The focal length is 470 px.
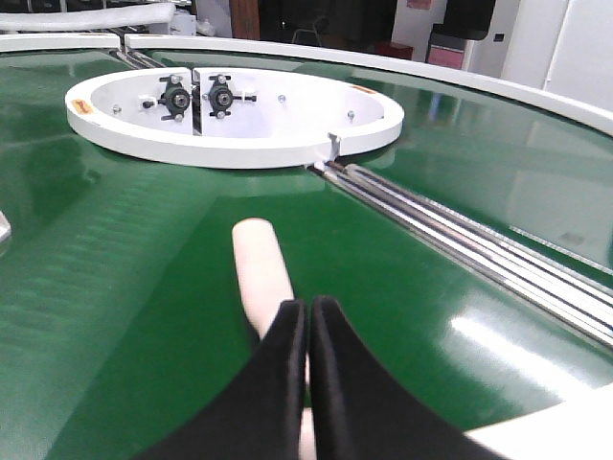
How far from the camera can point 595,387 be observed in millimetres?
366

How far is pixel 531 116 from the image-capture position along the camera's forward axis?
117.6cm

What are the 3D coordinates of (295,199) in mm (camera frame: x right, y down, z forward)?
(-14, -21, 625)

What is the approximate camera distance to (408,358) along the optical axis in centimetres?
37.8

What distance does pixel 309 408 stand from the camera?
111 millimetres

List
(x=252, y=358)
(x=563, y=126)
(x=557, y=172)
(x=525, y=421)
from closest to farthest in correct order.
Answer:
(x=252, y=358) < (x=525, y=421) < (x=557, y=172) < (x=563, y=126)

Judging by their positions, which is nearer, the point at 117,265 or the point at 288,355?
the point at 288,355

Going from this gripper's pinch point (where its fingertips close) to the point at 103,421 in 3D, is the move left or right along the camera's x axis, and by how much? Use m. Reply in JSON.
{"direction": "left", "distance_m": 0.127}

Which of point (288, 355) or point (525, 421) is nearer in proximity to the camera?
point (288, 355)

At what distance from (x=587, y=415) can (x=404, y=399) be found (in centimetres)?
27.6

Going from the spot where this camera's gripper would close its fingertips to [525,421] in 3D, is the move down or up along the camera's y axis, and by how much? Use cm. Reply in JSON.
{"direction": "down", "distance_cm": 8.9}

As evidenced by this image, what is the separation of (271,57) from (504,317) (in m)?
1.456

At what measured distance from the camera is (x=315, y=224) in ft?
1.864

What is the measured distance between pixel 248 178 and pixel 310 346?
0.575 metres

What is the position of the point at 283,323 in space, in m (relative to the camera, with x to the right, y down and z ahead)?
(-0.005, 0.024, 0.106)

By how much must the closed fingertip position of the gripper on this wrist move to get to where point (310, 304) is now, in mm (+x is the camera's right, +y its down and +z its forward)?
(4, 50, 311)

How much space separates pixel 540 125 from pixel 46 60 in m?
1.233

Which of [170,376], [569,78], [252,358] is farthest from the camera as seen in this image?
[569,78]

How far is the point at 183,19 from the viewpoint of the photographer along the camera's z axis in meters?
2.010

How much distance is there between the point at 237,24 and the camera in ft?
6.818

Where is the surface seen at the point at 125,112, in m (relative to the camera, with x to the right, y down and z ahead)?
(-0.374, -0.216, 1.000)

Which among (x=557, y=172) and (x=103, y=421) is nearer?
(x=103, y=421)

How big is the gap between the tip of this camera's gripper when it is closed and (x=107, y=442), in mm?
234

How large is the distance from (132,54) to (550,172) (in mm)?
1197

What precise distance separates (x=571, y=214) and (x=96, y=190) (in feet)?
2.061

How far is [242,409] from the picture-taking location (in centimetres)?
7.2

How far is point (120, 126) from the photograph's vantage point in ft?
2.311
